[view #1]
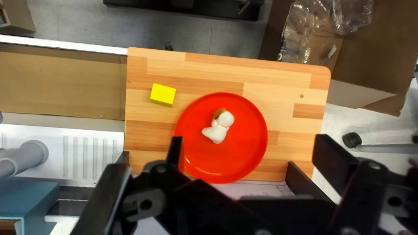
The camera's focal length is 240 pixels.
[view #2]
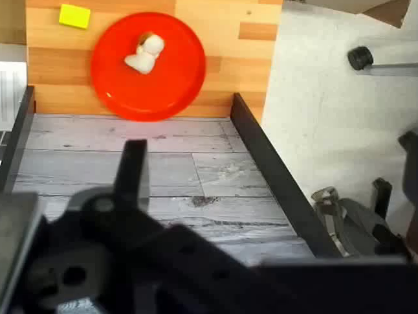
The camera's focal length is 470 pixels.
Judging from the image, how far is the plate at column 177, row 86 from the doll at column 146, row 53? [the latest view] around 8.8 centimetres
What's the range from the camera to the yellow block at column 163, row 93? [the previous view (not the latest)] around 42.7 centimetres
